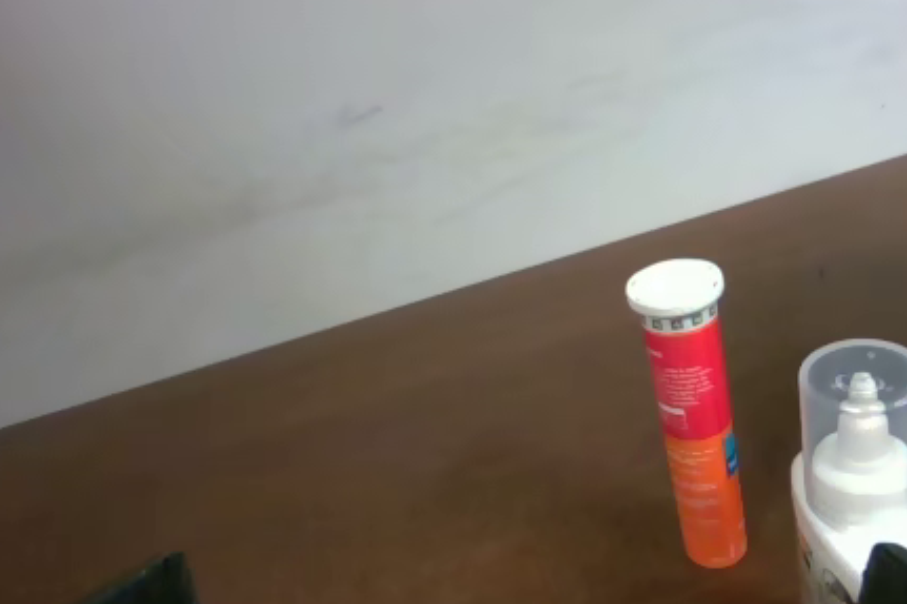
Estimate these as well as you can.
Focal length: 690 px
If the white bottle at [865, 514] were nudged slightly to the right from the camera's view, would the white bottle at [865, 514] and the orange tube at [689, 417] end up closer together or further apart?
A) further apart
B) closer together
A)
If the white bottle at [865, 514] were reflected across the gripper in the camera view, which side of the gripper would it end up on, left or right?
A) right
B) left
B)
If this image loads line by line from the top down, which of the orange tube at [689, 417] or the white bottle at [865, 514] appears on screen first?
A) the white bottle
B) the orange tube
B)
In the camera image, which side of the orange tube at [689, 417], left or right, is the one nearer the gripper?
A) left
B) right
A)
